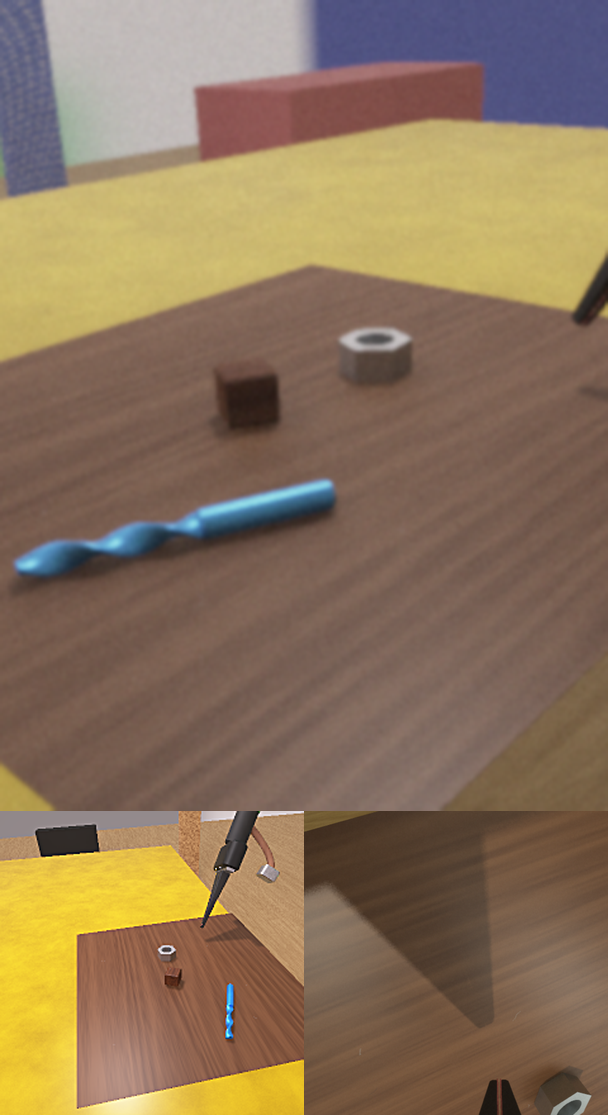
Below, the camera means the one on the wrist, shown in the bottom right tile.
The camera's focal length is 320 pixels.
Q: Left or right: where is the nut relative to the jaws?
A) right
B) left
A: A) right
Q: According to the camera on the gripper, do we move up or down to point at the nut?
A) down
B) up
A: A) down
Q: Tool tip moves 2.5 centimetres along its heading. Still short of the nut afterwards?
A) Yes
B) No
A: A) Yes
